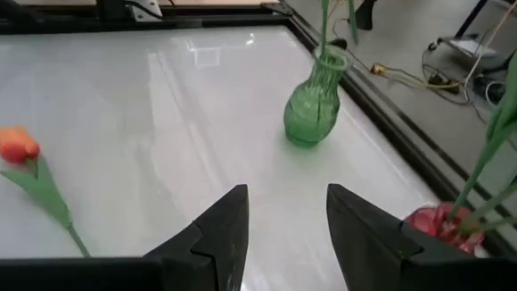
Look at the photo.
**Question:** If you cut the photo in half but wanted to keep the orange tulip at (16,144), which half would you throw away, right or left?
**Answer:** Right

**Question:** Cropping away the upper part of the picture bit by bit, which of the orange tulip at (16,144) or the thin green stem at (71,230) is the last to remain?
**Answer:** The thin green stem

**Question:** From the point of view of a person staring straight into this camera, is the thin green stem at (71,230) toward their left or right?
**Answer:** Right

